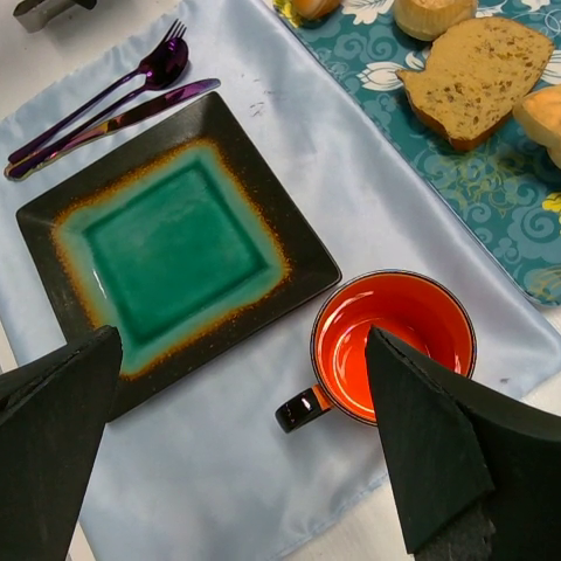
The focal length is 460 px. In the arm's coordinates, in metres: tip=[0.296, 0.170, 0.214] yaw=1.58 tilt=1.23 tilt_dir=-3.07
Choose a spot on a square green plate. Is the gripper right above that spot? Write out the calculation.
Square green plate: pixel (168, 240)
Where the gripper would land: (297, 399)
Offset right in the picture ≈ -0.105 m
Offset up in the picture ≈ 0.130 m
Picture right, in the arm's axes = (cos(yaw), sin(yaw)) = (cos(1.58), sin(1.58)) = (-0.009, 1.000)
Picture up, in the arm's axes = (-sin(yaw), cos(yaw)) = (-1.000, -0.009)
Move = offset right × picture right + offset up × picture up = -0.105 × (-0.009, 1.000) + 0.130 × (-1.000, -0.009) = (-0.129, -0.106) m
Goal = tip + move = (0.296, 0.170) + (-0.129, -0.106) = (0.167, 0.064) m
Distance to move = √((-0.129)² + (-0.106)²) = 0.167 m
Lined up (within 0.02 m)? 0.167 ≥ 0.02, so no
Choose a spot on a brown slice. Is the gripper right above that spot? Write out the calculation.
Brown slice: pixel (478, 76)
Where the gripper would land: (297, 399)
Offset right in the picture ≈ 0.148 m
Offset up in the picture ≈ 0.239 m
Picture right, in the arm's axes = (cos(yaw), sin(yaw)) = (cos(1.58), sin(1.58)) = (-0.009, 1.000)
Picture up, in the arm's axes = (-sin(yaw), cos(yaw)) = (-1.000, -0.009)
Move = offset right × picture right + offset up × picture up = 0.148 × (-0.009, 1.000) + 0.239 × (-1.000, -0.009) = (-0.240, 0.146) m
Goal = tip + move = (0.296, 0.170) + (-0.240, 0.146) = (0.056, 0.316) m
Distance to move = √((-0.240)² + 0.146²) = 0.281 m
Lined up (within 0.02 m)? 0.281 ≥ 0.02, so no
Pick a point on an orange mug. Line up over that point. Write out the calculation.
Orange mug: pixel (427, 319)
Where the gripper would land: (297, 399)
Offset right in the picture ≈ 0.087 m
Offset up in the picture ≈ 0.045 m
Picture right, in the arm's axes = (cos(yaw), sin(yaw)) = (cos(1.58), sin(1.58)) = (-0.009, 1.000)
Picture up, in the arm's axes = (-sin(yaw), cos(yaw)) = (-1.000, -0.009)
Move = offset right × picture right + offset up × picture up = 0.087 × (-0.009, 1.000) + 0.045 × (-1.000, -0.009) = (-0.046, 0.087) m
Goal = tip + move = (0.296, 0.170) + (-0.046, 0.087) = (0.250, 0.257) m
Distance to move = √((-0.046)² + 0.087²) = 0.098 m
Already lined up (within 0.02 m)? 0.098 ≥ 0.02, so no
